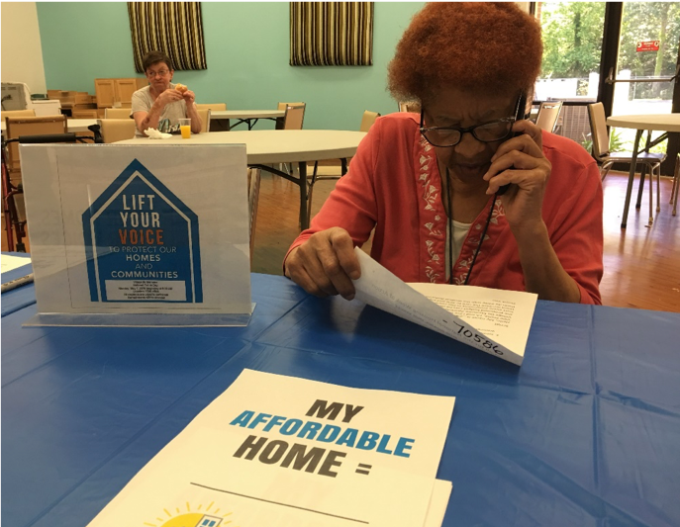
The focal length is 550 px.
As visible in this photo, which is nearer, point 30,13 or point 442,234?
point 442,234

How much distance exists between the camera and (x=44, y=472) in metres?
0.49

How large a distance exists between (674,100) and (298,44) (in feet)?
15.3

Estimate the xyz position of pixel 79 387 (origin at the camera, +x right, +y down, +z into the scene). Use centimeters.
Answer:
(-30, 14, 65)

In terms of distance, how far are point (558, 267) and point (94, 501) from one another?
842mm

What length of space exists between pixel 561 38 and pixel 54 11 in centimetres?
735

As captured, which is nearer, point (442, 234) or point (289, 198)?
point (442, 234)

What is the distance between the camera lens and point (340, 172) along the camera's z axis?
399cm

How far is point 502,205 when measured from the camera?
1048 millimetres

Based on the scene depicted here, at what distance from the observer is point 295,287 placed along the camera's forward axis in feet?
3.31

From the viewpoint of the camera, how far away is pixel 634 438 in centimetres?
55

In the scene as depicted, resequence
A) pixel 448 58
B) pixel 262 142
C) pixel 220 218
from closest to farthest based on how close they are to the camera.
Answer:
pixel 220 218, pixel 448 58, pixel 262 142

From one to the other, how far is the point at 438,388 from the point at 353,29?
7499mm

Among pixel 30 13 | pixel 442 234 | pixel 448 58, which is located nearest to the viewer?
pixel 448 58

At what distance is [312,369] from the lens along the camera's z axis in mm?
694

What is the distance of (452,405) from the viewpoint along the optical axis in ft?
1.97

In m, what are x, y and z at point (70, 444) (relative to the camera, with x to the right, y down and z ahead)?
(-0.26, 0.17, 0.53)

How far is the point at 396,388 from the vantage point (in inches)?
25.5

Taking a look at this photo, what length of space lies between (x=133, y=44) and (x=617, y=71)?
6.57 metres

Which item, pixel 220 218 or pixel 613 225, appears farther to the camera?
pixel 613 225

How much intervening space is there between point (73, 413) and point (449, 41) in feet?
2.72

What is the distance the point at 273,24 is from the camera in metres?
7.63

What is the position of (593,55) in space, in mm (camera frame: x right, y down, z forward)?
(3095, -2539, 6777)
